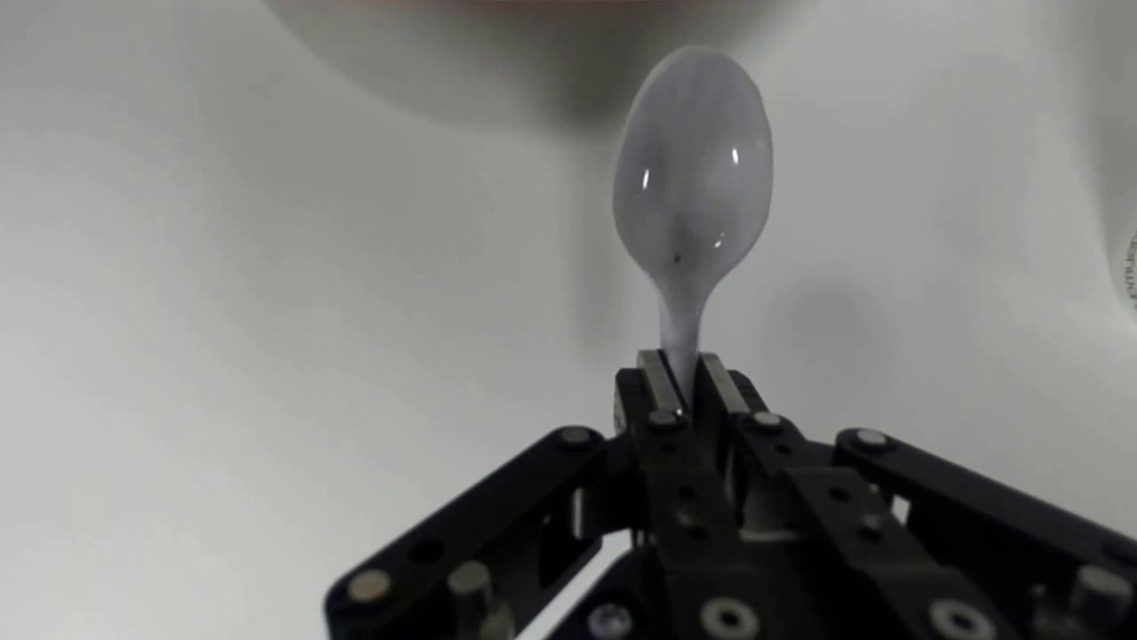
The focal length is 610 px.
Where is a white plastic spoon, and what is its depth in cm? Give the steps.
Position in the image: (695, 168)
Opposite edges: (614, 218), (760, 232)
Apparent size = √((760 − 614)² + (232 − 218)²) = 147 px
Real size ≈ 3.8 cm
Depth = focal length × real size ÷ apparent size = 610 × 3.8 ÷ 147 = 15.8 cm
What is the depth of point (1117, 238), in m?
0.218
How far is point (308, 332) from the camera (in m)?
0.249
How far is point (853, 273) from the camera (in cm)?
22.8
